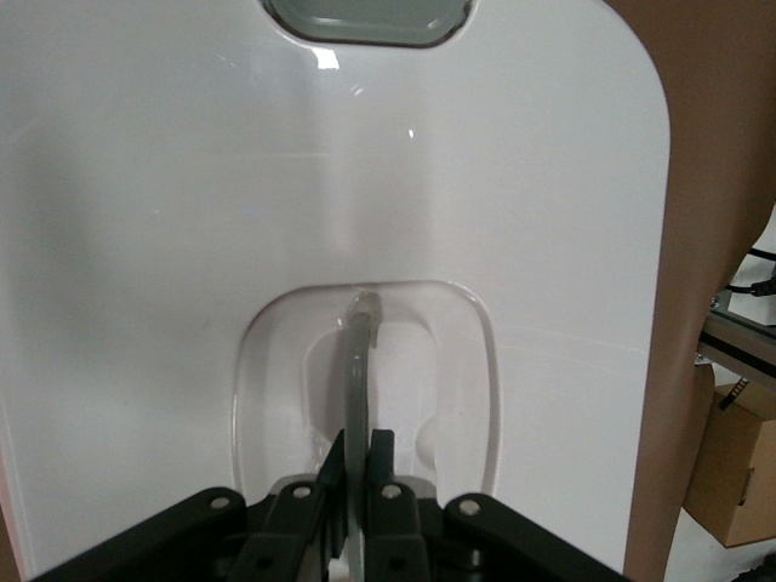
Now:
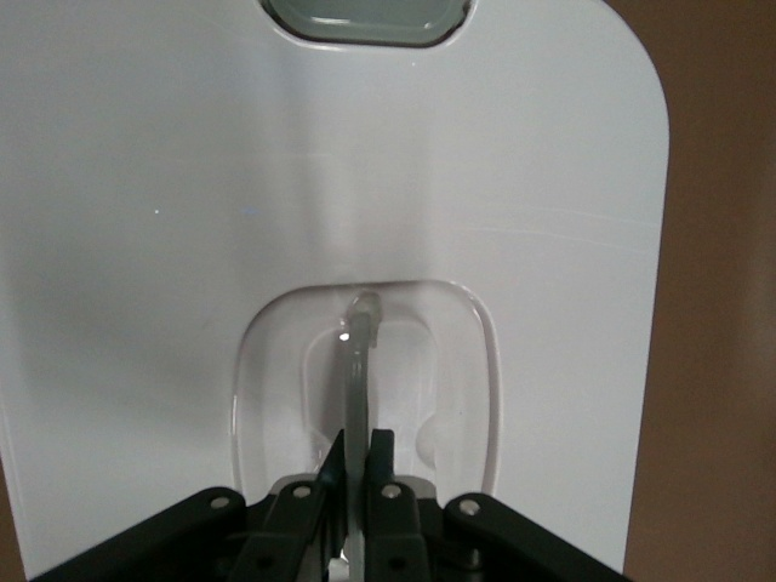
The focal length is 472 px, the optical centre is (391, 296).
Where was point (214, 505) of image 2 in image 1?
on the gripper
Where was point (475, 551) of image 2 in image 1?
on the gripper
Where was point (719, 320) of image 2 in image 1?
hidden
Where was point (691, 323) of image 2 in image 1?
hidden
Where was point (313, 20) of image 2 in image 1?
moved
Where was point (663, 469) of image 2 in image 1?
hidden
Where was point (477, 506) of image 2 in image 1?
on the gripper
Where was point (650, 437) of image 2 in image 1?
hidden
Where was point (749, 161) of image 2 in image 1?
hidden
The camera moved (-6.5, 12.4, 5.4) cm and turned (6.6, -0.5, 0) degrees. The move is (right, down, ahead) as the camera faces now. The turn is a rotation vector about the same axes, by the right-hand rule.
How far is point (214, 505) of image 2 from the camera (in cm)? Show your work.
Match in image 1: it moves with the camera, so can't triangulate
Depth by eye ≈ 11.0 cm
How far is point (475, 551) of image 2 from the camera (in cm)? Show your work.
Match in image 1: it moves with the camera, so can't triangulate
Depth by eye ≈ 10.4 cm
